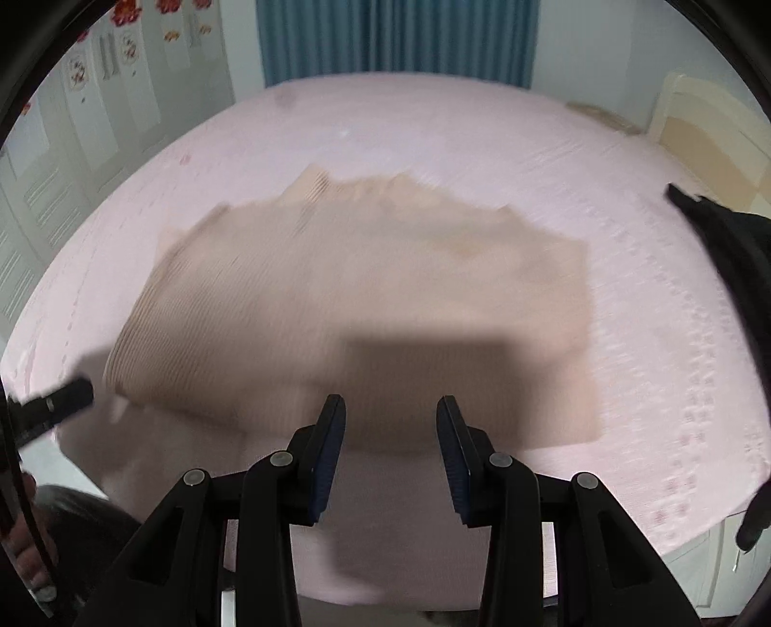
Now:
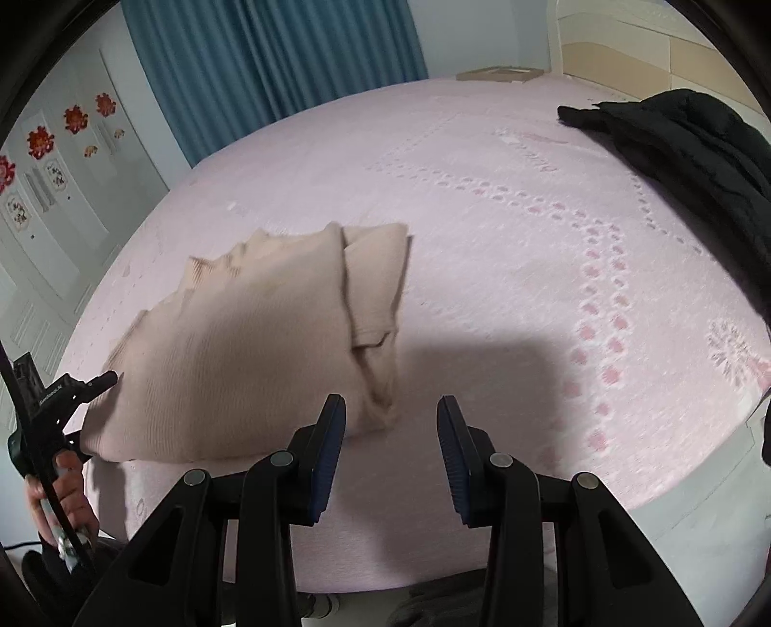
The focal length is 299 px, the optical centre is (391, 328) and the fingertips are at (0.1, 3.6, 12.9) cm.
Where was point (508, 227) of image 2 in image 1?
[646, 286]
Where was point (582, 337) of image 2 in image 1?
[689, 401]
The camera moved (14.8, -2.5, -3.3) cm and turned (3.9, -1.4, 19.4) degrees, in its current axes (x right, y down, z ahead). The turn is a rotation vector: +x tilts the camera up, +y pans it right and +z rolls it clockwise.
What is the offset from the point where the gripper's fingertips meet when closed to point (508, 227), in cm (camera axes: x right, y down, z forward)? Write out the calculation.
Same point in image 1: (646, 286)
Lens distortion: too large to triangulate
Depth by eye ≈ 27.7 cm
Right of the camera ≈ 12.0 cm
Down from the camera ≈ -10.4 cm
From the fingertips = (right, down, depth) − fingertips = (12.0, -10.4, 27.7) − (0.1, 3.6, 12.9) = (11.9, -14.0, 14.8) cm
If I closed now, would that point be between the fingertips? no
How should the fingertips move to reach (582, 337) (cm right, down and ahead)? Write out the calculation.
Same point in image 1: (689, 401)
Lens distortion: too large to triangulate
Depth by eye ≈ 18.6 cm
Right of the camera ≈ 13.9 cm
Down from the camera ≈ 0.6 cm
From the fingertips = (right, down, depth) − fingertips = (13.9, 0.6, 18.6) − (0.1, 3.6, 12.9) = (13.8, -3.0, 5.7) cm
If I closed now, would that point be between the fingertips? no
